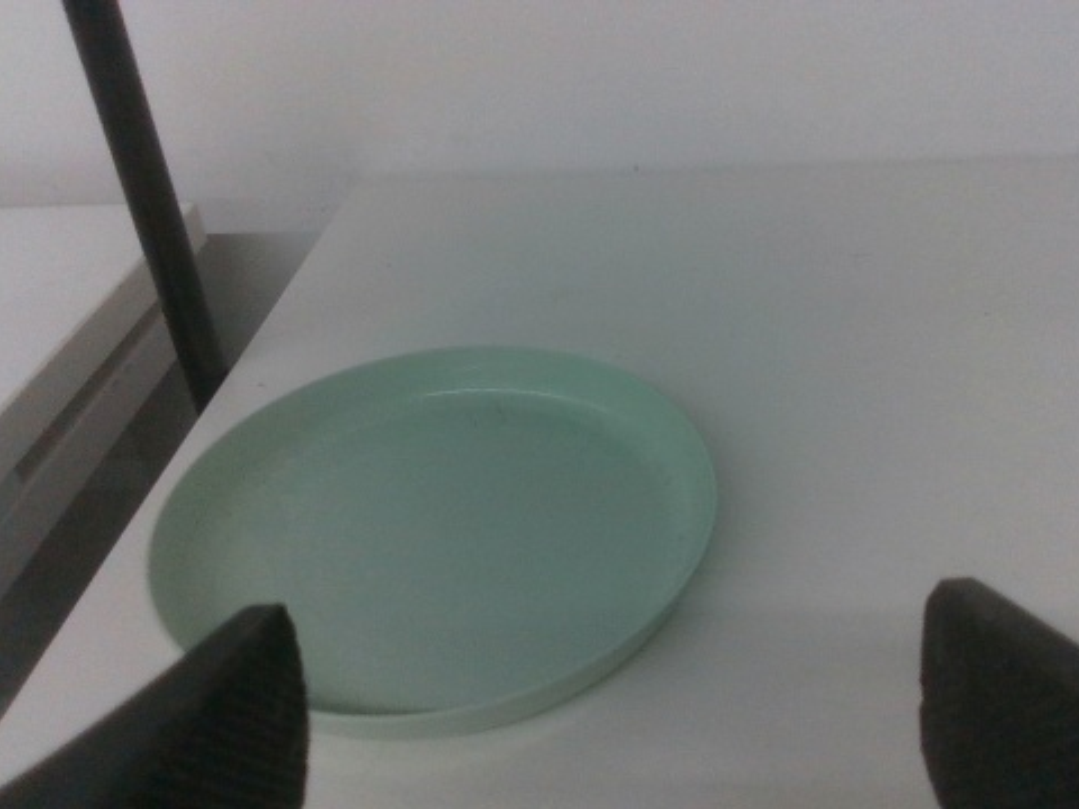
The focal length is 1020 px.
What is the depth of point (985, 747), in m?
0.10
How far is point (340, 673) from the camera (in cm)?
29.9
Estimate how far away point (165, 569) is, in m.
0.33
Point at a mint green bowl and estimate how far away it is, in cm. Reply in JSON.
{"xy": [457, 497], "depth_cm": 36.8}
